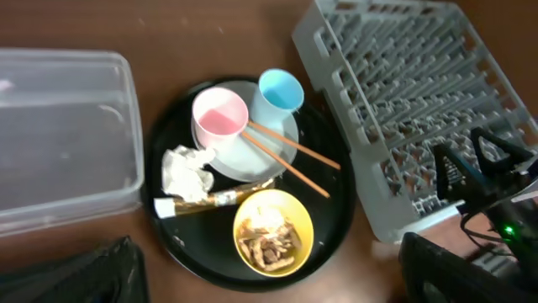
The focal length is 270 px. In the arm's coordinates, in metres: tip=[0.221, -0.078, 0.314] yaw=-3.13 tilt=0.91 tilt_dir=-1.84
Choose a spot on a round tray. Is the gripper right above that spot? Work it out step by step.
Round tray: pixel (195, 234)
Going straight down, the gripper lands at: (189, 263)
Offset right in the picture ≈ 0.004 m
Offset up in the picture ≈ 0.040 m
Picture right, in the arm's axes = (cos(yaw), sin(yaw)) = (cos(-3.13), sin(-3.13)) = (-1.000, -0.012)
Picture up, in the arm's axes = (-sin(yaw), cos(yaw)) = (0.012, -1.000)
Move = offset right * picture right + offset up * picture up = 0.004 * (-1.000, -0.012) + 0.040 * (0.012, -1.000) = (-0.004, -0.040) m
Goal = tip + move = (0.221, -0.078) + (-0.004, -0.040) = (0.217, -0.118) m
Distance to move = sqrt((-0.004)^2 + (-0.040)^2) = 0.040 m
Lined up (within 0.02 m)? 0.040 >= 0.02, so no
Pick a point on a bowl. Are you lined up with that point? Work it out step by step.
Bowl: pixel (273, 198)
Going straight down, the gripper lands at: (189, 263)
Offset right in the picture ≈ 0.112 m
Offset up in the picture ≈ 0.096 m
Picture right, in the arm's axes = (cos(yaw), sin(yaw)) = (cos(-3.13), sin(-3.13)) = (-1.000, -0.012)
Picture up, in the arm's axes = (-sin(yaw), cos(yaw)) = (0.012, -1.000)
Move = offset right * picture right + offset up * picture up = 0.112 * (-1.000, -0.012) + 0.096 * (0.012, -1.000) = (-0.111, -0.097) m
Goal = tip + move = (0.221, -0.078) + (-0.111, -0.097) = (0.110, -0.175) m
Distance to move = sqrt((-0.111)^2 + (-0.097)^2) = 0.147 m
Lined up (within 0.02 m)? 0.147 >= 0.02, so no
